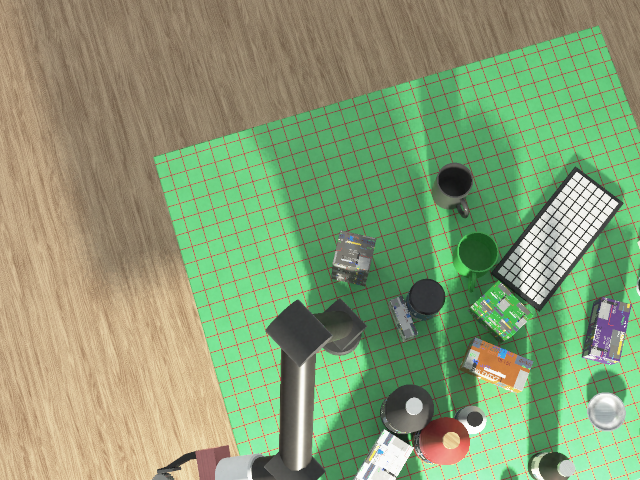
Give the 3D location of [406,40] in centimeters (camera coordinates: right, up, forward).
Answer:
(25.1, 57.9, 317.5)

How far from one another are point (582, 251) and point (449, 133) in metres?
0.382

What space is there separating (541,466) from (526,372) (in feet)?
0.646

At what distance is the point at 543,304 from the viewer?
230.5 centimetres

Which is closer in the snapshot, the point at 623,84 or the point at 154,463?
the point at 154,463

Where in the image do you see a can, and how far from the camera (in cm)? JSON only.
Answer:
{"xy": [425, 299], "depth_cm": 220.9}

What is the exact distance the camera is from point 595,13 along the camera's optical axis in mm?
3193

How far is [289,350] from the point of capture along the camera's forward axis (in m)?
1.634

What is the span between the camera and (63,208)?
3073 mm

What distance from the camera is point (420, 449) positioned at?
2.107 m

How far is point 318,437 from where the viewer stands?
2.263 meters

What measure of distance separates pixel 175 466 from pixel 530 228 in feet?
3.007

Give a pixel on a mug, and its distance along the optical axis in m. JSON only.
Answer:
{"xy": [475, 256], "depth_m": 2.335}

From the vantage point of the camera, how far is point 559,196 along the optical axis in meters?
2.348

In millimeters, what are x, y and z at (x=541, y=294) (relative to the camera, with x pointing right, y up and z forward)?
(467, -115, 2306)

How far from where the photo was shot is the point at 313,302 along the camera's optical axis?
2.318m

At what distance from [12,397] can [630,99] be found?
192.4 cm

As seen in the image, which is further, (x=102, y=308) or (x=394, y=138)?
(x=102, y=308)

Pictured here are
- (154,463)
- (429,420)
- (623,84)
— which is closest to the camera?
(429,420)
